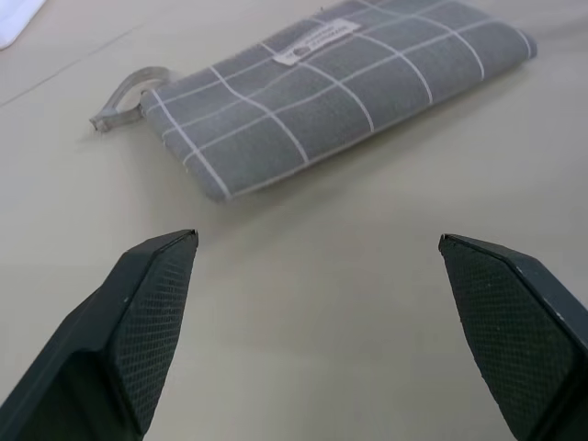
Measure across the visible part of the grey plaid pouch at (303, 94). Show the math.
True span: about 20.6 cm
Edges: (163, 141), (509, 26)
Apparent span = sqrt((509 - 163)^2 + (141 - 26)^2) = 365 px
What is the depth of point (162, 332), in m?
0.073
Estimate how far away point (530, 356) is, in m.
0.064
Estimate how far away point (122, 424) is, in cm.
6.3
